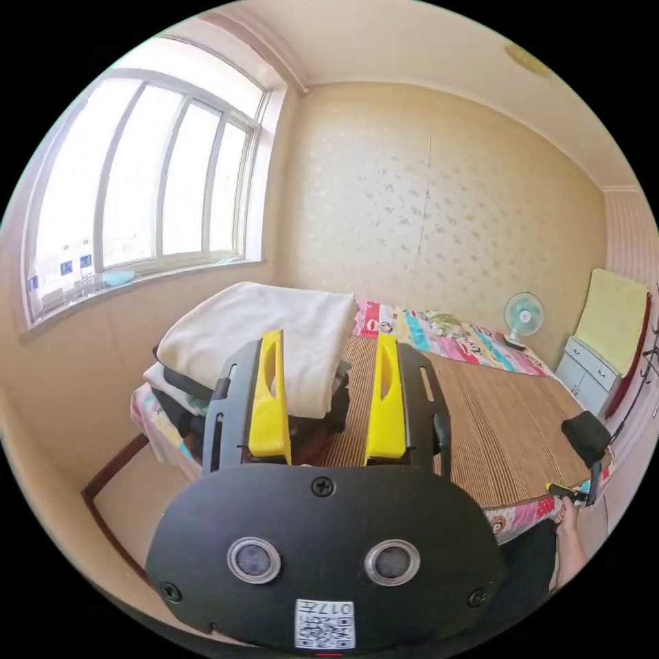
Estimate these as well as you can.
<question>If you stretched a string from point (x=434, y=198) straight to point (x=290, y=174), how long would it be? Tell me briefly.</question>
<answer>Just about 174 centimeters.</answer>
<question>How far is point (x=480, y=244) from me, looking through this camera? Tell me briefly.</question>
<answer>It's roughly 164 centimeters from the lens.</answer>
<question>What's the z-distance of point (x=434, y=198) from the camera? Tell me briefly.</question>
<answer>It's about 162 centimeters away.</answer>
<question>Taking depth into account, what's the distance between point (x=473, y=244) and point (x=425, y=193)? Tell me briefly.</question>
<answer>Just about 77 centimeters.</answer>
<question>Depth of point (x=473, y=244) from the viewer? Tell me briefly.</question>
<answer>I'd estimate 167 centimeters.</answer>
